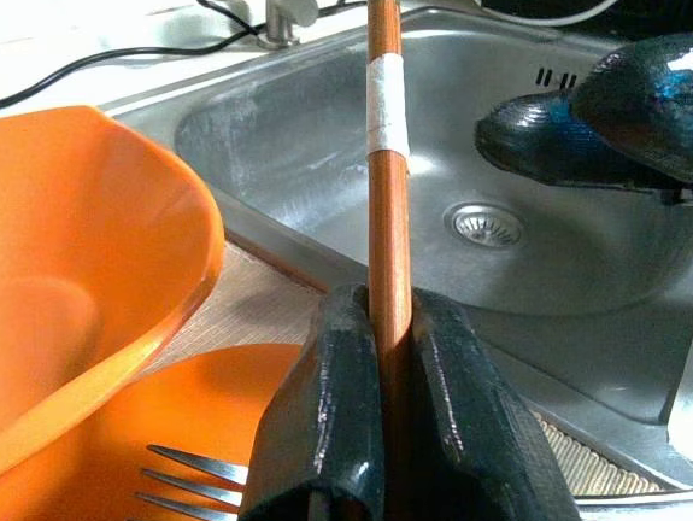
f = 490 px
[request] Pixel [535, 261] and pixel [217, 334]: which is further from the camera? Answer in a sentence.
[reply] Between pixel [535, 261] and pixel [217, 334], the object deeper in the scene is pixel [535, 261].
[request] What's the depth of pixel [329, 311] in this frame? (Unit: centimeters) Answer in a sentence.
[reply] The distance between the lens and pixel [329, 311] is 8.3cm.
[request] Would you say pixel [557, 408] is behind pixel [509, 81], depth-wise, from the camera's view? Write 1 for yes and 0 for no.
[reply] 0
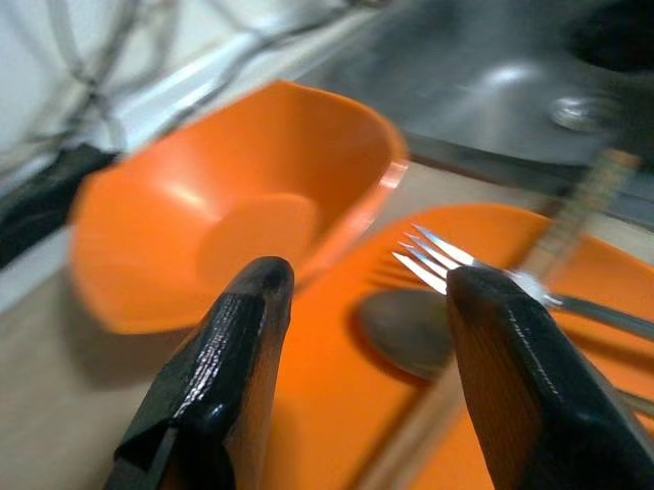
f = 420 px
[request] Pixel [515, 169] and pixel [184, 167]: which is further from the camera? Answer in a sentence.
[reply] Between pixel [515, 169] and pixel [184, 167], the object deeper in the scene is pixel [184, 167].
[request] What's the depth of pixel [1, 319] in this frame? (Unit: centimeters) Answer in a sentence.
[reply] The distance between the lens and pixel [1, 319] is 28.9cm.
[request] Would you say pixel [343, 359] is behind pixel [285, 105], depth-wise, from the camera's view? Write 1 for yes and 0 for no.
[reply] 0
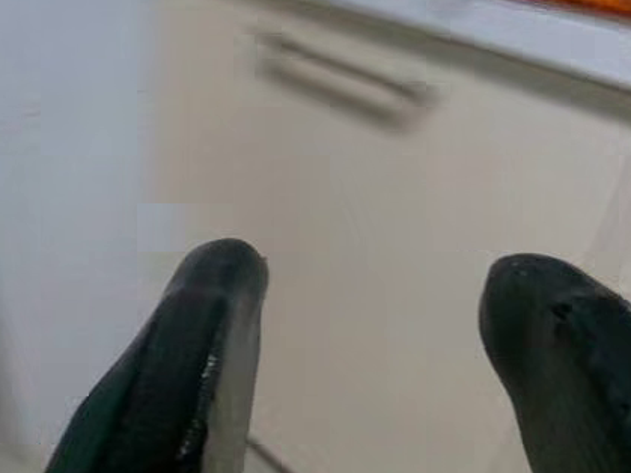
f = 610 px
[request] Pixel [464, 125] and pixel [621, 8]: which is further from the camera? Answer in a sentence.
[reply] Between pixel [464, 125] and pixel [621, 8], the object deeper in the scene is pixel [464, 125].
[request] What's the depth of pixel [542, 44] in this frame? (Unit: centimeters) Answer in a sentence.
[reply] The distance between the lens and pixel [542, 44] is 49.4cm.
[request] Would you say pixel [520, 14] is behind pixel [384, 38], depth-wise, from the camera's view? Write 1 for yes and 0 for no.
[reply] 0
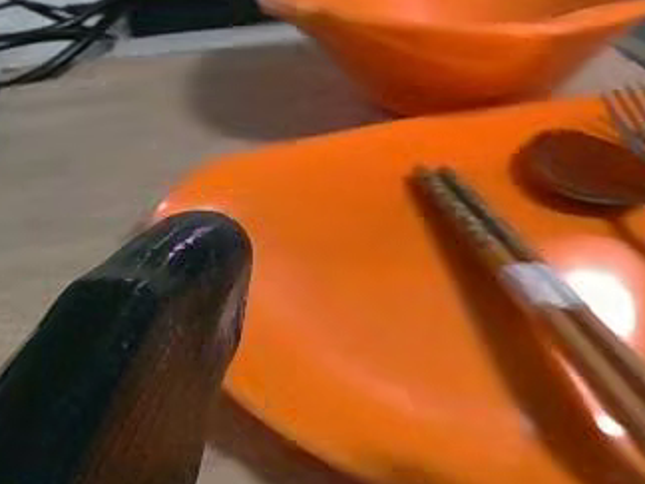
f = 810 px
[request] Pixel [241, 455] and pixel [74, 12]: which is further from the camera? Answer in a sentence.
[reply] Between pixel [241, 455] and pixel [74, 12], the object deeper in the scene is pixel [74, 12].
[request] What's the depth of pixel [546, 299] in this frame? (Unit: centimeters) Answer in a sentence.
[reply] The distance between the lens and pixel [546, 299] is 18.4cm.
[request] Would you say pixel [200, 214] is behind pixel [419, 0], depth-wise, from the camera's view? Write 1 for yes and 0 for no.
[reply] 0
